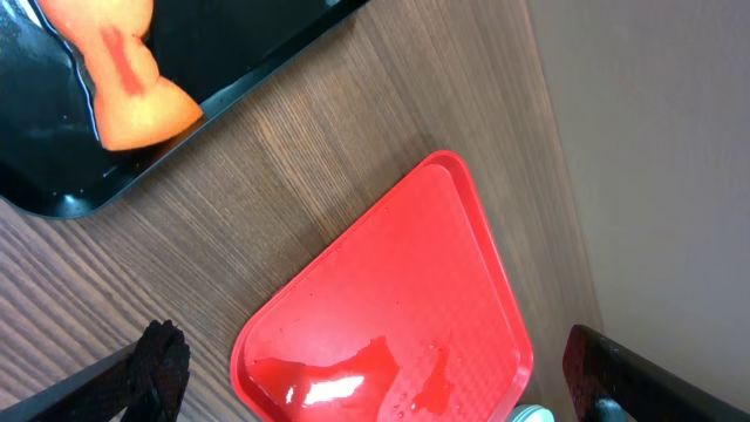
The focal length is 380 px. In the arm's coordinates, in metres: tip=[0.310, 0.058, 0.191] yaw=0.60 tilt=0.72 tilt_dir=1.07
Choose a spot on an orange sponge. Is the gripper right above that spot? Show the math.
Orange sponge: at (147, 110)
Where the gripper would land: (186, 224)
Error right in the image ≈ -0.022 m
Error up in the image ≈ 0.070 m
Image right, in the arm's axes = (cos(yaw), sin(yaw)) = (cos(0.60), sin(0.60)) = (0.825, 0.565)
Image up, in the arm's axes = (-sin(yaw), cos(yaw)) = (-0.565, 0.825)
Move = error right · image right + error up · image up = -0.022 · (0.825, 0.565) + 0.070 · (-0.565, 0.825) = (-0.058, 0.045) m
New position = tip + move = (0.310, 0.058) + (-0.058, 0.045) = (0.252, 0.103) m
Length of the move = √((-0.058)² + 0.045²) = 0.073 m
Lined up (within 0.02 m)? 0.073 ≥ 0.02, so no
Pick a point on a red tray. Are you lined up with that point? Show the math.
Red tray: at (387, 340)
Where the gripper would land: (186, 224)
Error right in the image ≈ 0.180 m
Error up in the image ≈ -0.139 m
Image right, in the arm's axes = (cos(yaw), sin(yaw)) = (cos(0.60), sin(0.60)) = (0.825, 0.565)
Image up, in the arm's axes = (-sin(yaw), cos(yaw)) = (-0.565, 0.825)
Move = error right · image right + error up · image up = 0.180 · (0.825, 0.565) + (-0.139) · (-0.565, 0.825) = (0.227, -0.013) m
New position = tip + move = (0.310, 0.058) + (0.227, -0.013) = (0.537, 0.045) m
Length of the move = √(0.227² + (-0.013)²) = 0.227 m
Lined up (within 0.02 m)? 0.227 ≥ 0.02, so no
